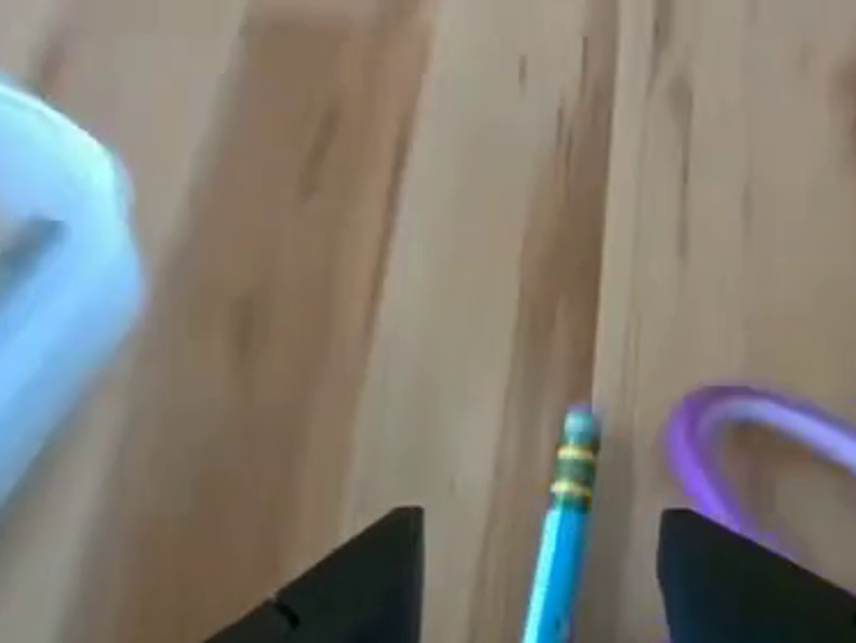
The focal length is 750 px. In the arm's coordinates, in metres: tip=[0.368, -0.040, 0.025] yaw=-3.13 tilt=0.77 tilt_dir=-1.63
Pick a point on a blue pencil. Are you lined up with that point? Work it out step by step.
Blue pencil: pixel (549, 575)
Going straight down, the gripper lands at: (538, 580)
Offset right in the image ≈ 0.002 m
Offset up in the image ≈ 0.000 m
Image right, in the arm's axes = (cos(yaw), sin(yaw)) = (cos(-3.13), sin(-3.13)) = (-1.000, -0.012)
Image up, in the arm's axes = (-sin(yaw), cos(yaw)) = (0.012, -1.000)
Move = offset right * image right + offset up * image up = 0.002 * (-1.000, -0.012) + 0.000 * (0.012, -1.000) = (-0.002, 0.000) m
New position = tip + move = (0.368, -0.040) + (-0.002, 0.000) = (0.366, -0.040) m
Distance to move = sqrt((-0.002)^2 + 0.000^2) = 0.002 m
Lined up (within 0.02 m)? 0.002 < 0.02, so yes
